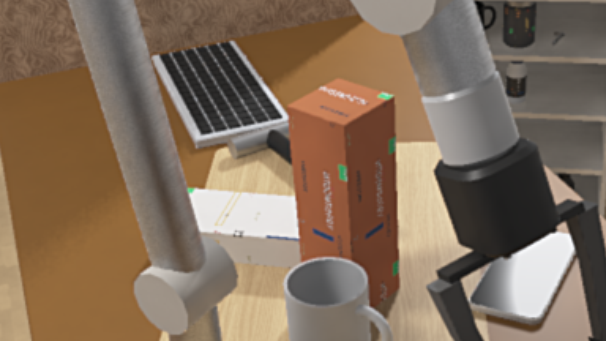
Q1. What depth would a depth sensor at the camera report for the mug at (332, 327)? I need it in cm. Roughly is fine. Return JSON.
A1. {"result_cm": 90}

Q2. What's the camera's distance to the box at (347, 180)? I need it in cm. Roughly is fine. Return JSON.
A2. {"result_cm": 91}

Q3. quick q: pixel (502, 144) farther from cam than the phone at (524, 281)? Return JSON.
A3. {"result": false}

Q4. Tell me how far into the scene pixel (276, 150) sits, measured from the camera. I need it in cm. Roughly is fine. Return JSON.
A4. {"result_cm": 128}

Q5. whats closer to the camera the keyboard at (218, 92) or pixel (199, 327)
Return JSON.
A5. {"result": "pixel (199, 327)"}

Q6. I want to know how far pixel (254, 237) is from the camera. I need it in cm. Roughly is fine. Return JSON.
A6. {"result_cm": 107}

Q7. What is the distance between the camera and pixel (46, 24)? I need it in cm. Roughly is fine. Return JSON.
A7. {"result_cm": 154}

Q8. What's the camera's distance to pixel (371, 303)? I need it in cm. Roughly is fine. Return JSON.
A8. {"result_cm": 100}

